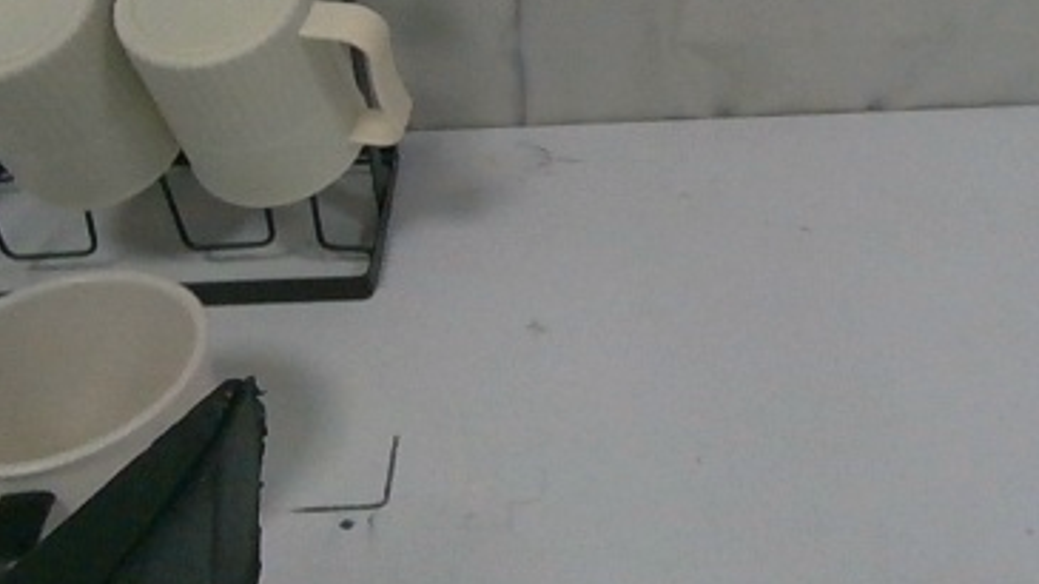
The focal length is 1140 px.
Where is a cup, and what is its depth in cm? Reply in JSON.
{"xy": [234, 47], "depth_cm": 41.9}
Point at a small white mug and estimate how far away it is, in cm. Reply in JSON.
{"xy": [7, 24], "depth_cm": 42.4}
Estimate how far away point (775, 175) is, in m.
0.606
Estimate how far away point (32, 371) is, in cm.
39.9
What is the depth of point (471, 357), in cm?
48.6
